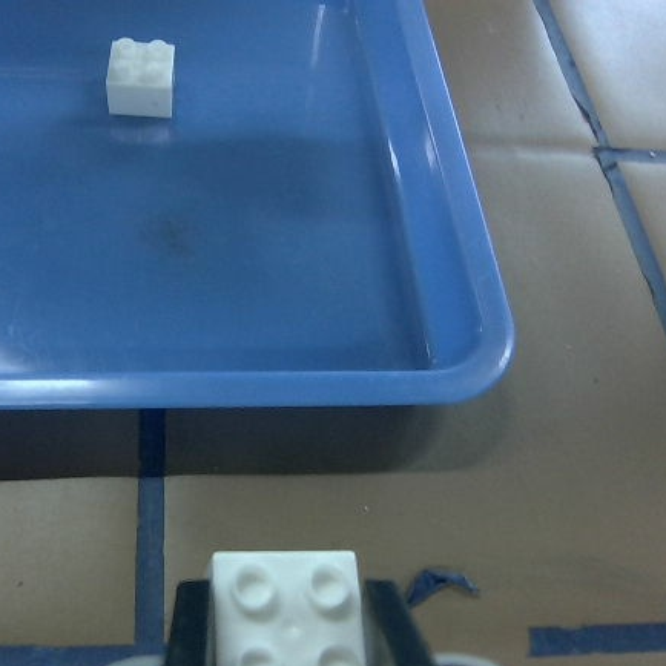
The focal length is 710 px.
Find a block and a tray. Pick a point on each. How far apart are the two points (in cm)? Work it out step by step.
Block: at (141, 68), depth ≈ 35.4 cm
Tray: at (273, 246), depth ≈ 33.2 cm
Gap across the image ≈ 11.3 cm
Depth gap = 35.4 - 33.2 = 2.2 cm
Distance = √(gap across the image² + depth gap²) = √(11.3² + 2.2²) = 11.5 cm
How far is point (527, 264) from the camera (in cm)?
34.2
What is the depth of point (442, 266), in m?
0.310
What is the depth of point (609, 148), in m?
0.386
